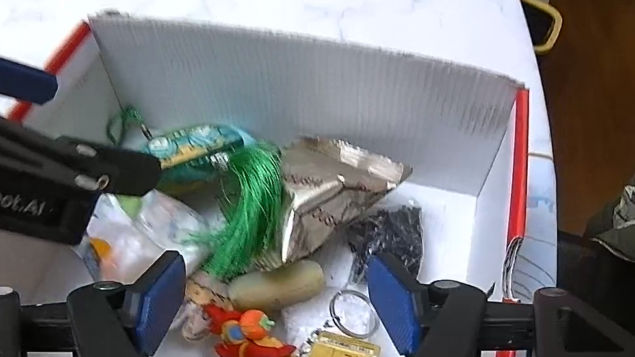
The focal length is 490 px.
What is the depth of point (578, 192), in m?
1.127
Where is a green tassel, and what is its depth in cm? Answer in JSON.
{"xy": [251, 197], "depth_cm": 26.3}
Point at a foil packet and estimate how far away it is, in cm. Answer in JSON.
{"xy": [331, 179], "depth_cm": 26.3}
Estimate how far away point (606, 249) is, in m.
0.569
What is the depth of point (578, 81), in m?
1.367
